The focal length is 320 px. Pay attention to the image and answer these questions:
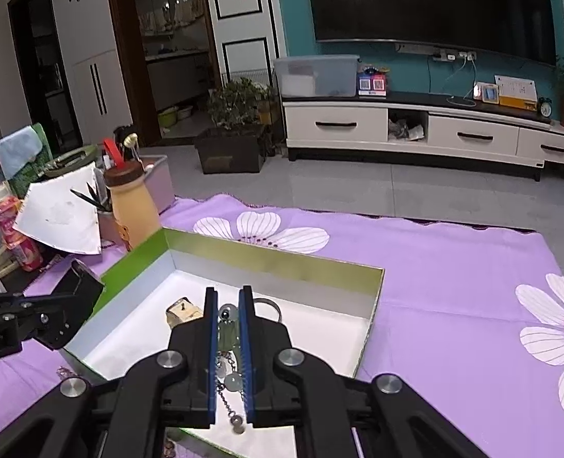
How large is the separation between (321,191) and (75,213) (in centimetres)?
126.4

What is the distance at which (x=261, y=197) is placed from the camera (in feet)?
5.19

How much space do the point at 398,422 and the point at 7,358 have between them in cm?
44.2

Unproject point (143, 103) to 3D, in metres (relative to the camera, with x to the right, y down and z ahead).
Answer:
(-1.198, -1.121, 2.458)

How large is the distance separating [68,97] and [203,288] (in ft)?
10.53

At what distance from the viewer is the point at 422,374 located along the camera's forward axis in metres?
0.27

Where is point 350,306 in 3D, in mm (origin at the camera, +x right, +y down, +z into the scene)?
(75, 82, 329)

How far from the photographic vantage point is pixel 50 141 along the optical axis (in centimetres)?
293.3

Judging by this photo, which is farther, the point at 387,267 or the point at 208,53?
the point at 208,53

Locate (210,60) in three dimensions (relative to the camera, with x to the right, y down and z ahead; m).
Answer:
(-0.853, -2.156, 3.558)

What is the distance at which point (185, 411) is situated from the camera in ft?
0.20

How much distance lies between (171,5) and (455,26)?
3.50m

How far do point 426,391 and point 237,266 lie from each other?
249 millimetres

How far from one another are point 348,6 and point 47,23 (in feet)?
11.98

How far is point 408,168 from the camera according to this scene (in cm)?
173.1

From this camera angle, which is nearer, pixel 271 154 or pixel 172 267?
pixel 172 267

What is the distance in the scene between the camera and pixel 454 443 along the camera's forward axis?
0.160 feet

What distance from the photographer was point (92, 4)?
1.84 metres

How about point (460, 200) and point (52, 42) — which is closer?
point (460, 200)

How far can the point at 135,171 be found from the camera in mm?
407

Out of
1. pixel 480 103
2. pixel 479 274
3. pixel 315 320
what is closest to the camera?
pixel 315 320

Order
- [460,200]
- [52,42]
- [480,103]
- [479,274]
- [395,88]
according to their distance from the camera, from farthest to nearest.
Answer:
[52,42] → [395,88] → [480,103] → [460,200] → [479,274]

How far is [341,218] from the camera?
516 millimetres
